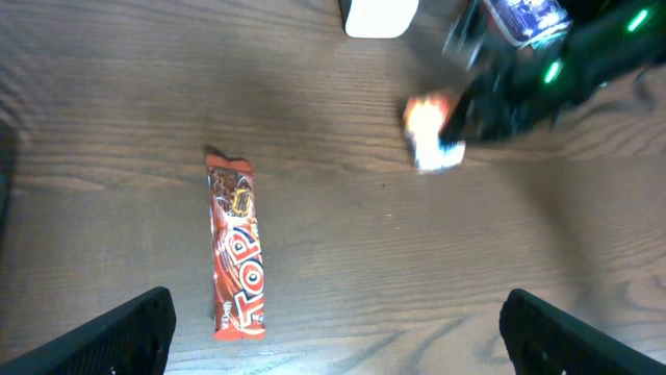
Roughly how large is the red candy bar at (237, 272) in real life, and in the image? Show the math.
Physical size: about 18.1 cm
Endpoints: (231, 157), (241, 339)
Apparent size = sqrt((241 - 231)^2 + (339 - 157)^2) = 182 px
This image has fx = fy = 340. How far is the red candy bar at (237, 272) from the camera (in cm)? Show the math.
Distance = focal length * physical size / apparent size = 340 * 18.1 / 182 = 33.8 cm
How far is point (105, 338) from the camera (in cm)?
7.1
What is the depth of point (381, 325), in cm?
36.3
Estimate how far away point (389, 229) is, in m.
0.392
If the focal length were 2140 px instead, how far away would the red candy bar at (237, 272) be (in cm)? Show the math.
Distance = focal length * physical size / apparent size = 2140 * 18.1 / 182 = 212.8 cm
